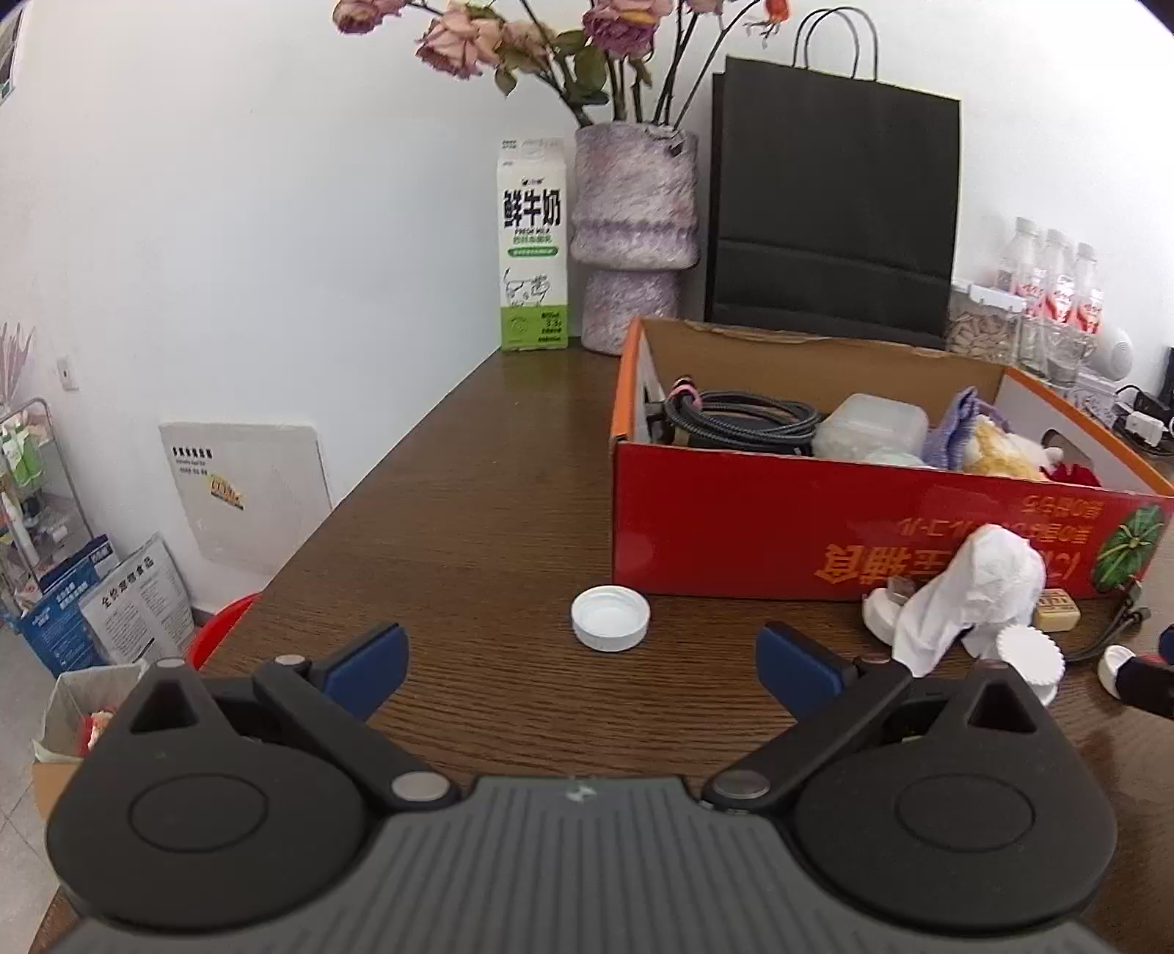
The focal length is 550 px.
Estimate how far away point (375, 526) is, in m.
0.280
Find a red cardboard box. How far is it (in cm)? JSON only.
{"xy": [807, 536], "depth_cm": 20.2}
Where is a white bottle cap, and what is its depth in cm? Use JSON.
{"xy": [610, 619], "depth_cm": 20.5}
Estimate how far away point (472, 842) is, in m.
0.049
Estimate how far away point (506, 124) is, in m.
0.543
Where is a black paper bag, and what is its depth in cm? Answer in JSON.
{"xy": [833, 213], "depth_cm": 44.5}
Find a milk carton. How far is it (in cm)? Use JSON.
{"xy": [533, 249], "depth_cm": 52.5}
